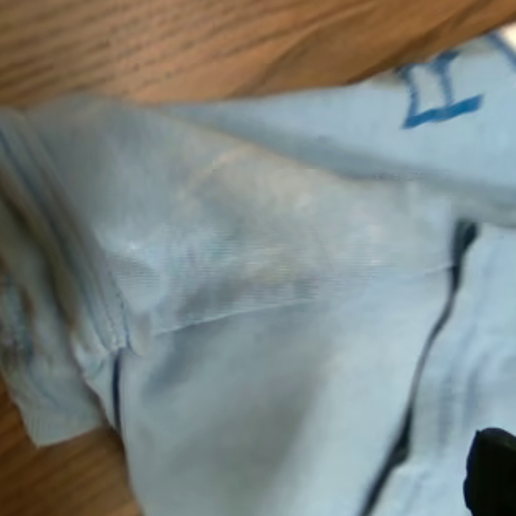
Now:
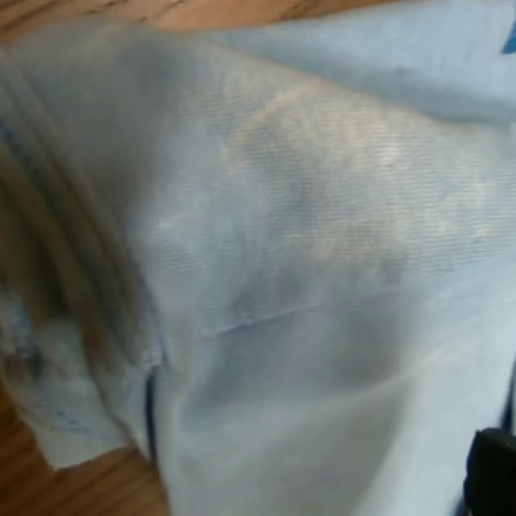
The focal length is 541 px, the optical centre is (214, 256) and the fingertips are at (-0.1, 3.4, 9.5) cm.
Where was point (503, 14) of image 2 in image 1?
[400, 100]
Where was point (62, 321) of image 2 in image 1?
[53, 317]
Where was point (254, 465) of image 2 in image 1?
[199, 438]
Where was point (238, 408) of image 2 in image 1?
[185, 390]
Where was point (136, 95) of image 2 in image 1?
[117, 152]
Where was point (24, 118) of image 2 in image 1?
[36, 165]
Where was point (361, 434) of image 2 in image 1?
[283, 417]
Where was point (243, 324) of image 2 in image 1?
[190, 324]
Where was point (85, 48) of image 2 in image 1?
[82, 116]
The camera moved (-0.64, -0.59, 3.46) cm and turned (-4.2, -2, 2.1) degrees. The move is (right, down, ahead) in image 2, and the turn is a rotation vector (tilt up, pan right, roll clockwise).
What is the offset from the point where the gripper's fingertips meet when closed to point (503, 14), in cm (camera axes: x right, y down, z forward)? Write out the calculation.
Match in image 1: (400, 100)
Lens distortion: small
Without the rotation = (400, 100) rotated by (4.2, 2, -2.1) degrees = (420, 46)
Shift in x = 420 - 503 = -83 px
Pixels from centre = 420 - 214 = 206 px
Depth = (focal length * move right - pixels from centre * move ahead) / shift = (541 * (-0.64) - 206 * 3.46) / (-83) = (-346.24 - 712.76) / (-83) = -1059 / (-83) = 12.8 cm
Right of the camera = (x - centre x) * depth / focal length = (503 - 214) * 12.8 / 541 = 6.8 cm
Down from the camera = (y - centre y) * depth / focal length = (14 - 256) * 12.8 / 541 = -5.7 cm
From the fingertips = (right, down, depth) - fingertips = (6.8, -5.7, 12.8) - (-0.1, 3.4, 9.5) = (6.9, -9.1, 3.3) cm
Between the fingers? no
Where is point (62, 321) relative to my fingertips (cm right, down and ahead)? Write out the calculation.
Match in image 1: (53, 317)
Lens distortion: small
Without the rotation = (53, 317) rotated by (4.2, 2, -2.1) degrees = (76, 282)
Shift in y = 282 - 321 = -39 px
Pixels from centre = 282 - 256 = 26 px
Depth = (focal length * move down - pixels from centre * move ahead) / shift = (541 * (-0.59) - 26 * 3.46) / (-39) = (-319.19 - 89.96) / (-39) = -409.15 / (-39) = 10.5 cm
Right of the camera = (x - centre x) * depth / focal length = (62 - 214) * 10.5 / 541 = -3.0 cm
Down from the camera = (y - centre y) * depth / focal length = (321 - 256) * 10.5 / 541 = 1.3 cm
From the fingertips = (right, down, depth) - fingertips = (-3.0, 1.3, 10.5) - (-0.1, 3.4, 9.5) = (-2.9, -2.1, 1.0) cm
Between the fingers? no
